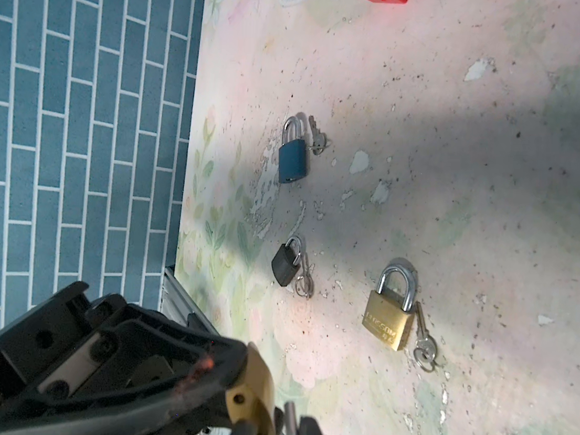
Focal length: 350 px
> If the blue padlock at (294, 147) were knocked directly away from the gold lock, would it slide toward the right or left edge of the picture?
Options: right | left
left
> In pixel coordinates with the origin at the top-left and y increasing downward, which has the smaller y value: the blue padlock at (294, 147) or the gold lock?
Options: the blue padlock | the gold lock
the blue padlock
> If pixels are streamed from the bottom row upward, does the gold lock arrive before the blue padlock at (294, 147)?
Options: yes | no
yes
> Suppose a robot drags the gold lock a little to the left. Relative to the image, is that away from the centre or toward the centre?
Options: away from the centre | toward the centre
toward the centre
